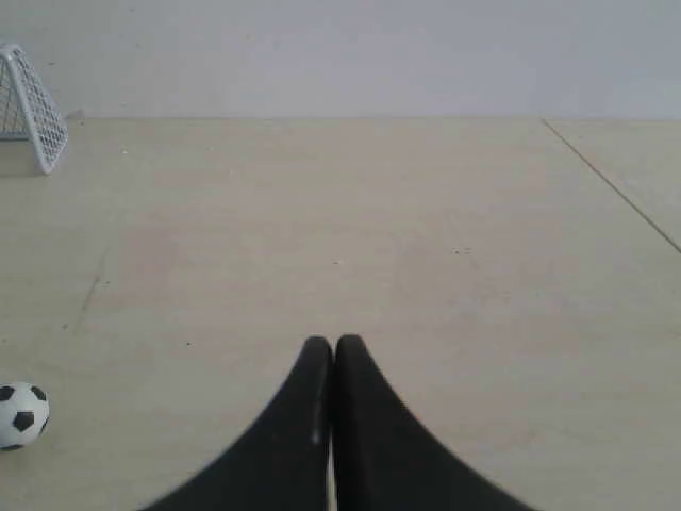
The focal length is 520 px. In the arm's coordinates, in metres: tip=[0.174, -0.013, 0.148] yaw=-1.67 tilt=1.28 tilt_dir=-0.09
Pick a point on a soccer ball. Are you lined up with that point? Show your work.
Soccer ball: at (21, 414)
Where the gripper would land, going straight down: below the image
Offset right in the image: about -0.163 m
Offset up in the image: about 0.089 m
Image right, in the arm's axes = (cos(yaw), sin(yaw)) = (cos(-1.67), sin(-1.67)) = (-0.099, -0.995)
Image up, in the arm's axes = (-sin(yaw), cos(yaw)) = (0.995, -0.099)
Move = offset right * image right + offset up * image up = -0.163 * (-0.099, -0.995) + 0.089 * (0.995, -0.099) = (0.105, 0.153) m
New position = tip + move = (0.174, -0.013) + (0.105, 0.153) = (0.279, 0.140) m
Length of the move = sqrt(0.105^2 + 0.153^2) = 0.186 m
Lined up (within 0.02 m)? 0.186 >= 0.02, so no
